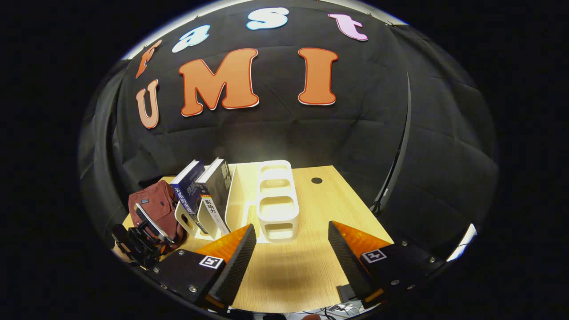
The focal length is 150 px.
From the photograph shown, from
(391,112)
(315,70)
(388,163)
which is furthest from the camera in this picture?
(388,163)

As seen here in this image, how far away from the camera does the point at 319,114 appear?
0.575m

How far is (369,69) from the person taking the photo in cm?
43.4

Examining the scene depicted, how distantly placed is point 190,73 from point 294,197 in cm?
67.2

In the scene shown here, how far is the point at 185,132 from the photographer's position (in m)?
0.542

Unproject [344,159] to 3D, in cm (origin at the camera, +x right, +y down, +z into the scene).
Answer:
(33.0, -2.8, 74.8)

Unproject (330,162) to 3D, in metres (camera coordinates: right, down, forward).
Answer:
(0.251, -0.009, 0.762)

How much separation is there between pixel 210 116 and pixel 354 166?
0.800 meters

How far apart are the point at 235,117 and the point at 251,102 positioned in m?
0.098

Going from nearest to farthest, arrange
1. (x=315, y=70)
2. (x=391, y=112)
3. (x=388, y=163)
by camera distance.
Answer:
1. (x=315, y=70)
2. (x=391, y=112)
3. (x=388, y=163)

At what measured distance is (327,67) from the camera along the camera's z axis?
43.6cm

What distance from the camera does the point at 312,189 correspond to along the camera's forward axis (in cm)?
60.5

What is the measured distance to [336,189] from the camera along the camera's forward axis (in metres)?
0.600

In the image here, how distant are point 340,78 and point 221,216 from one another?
2.342 feet

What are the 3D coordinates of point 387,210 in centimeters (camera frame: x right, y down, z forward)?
(70.1, 36.5, 74.3)

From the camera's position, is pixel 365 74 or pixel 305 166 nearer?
pixel 365 74

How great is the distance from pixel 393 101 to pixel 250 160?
845 millimetres

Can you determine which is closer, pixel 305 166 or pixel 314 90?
pixel 314 90

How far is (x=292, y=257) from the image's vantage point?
313 millimetres

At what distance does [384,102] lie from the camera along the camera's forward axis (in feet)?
1.753

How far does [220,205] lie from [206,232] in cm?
15.1

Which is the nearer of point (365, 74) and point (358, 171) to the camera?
point (365, 74)

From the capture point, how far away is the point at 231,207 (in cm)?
36.8
